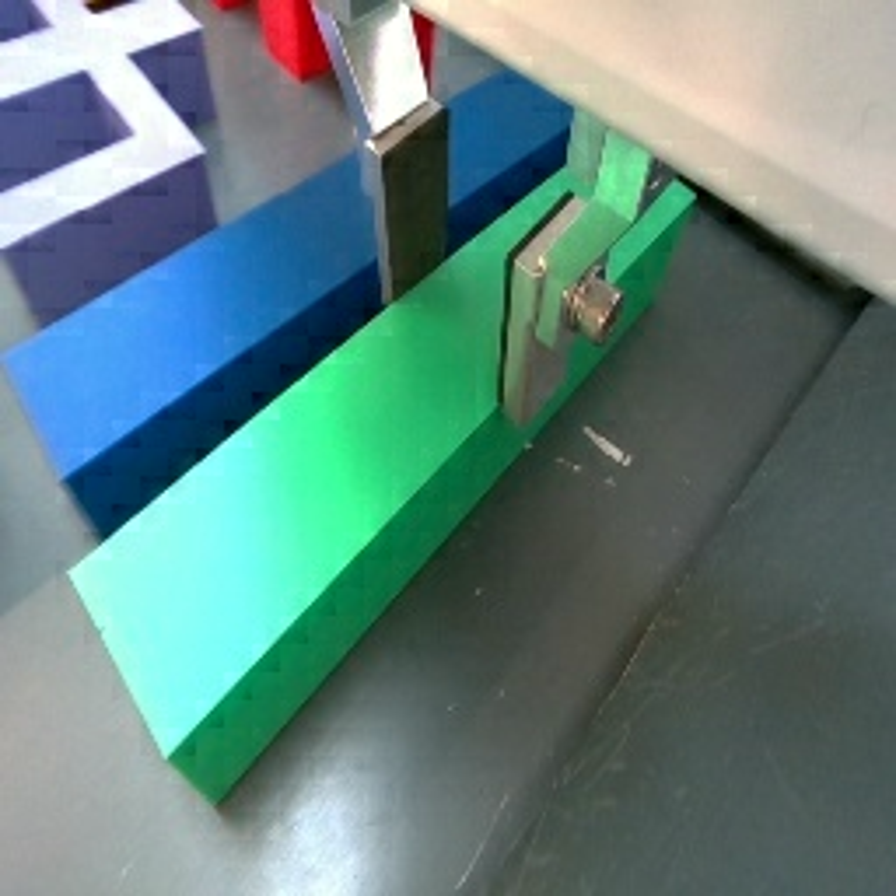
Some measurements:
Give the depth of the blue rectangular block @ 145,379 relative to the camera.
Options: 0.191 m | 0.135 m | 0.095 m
0.135 m
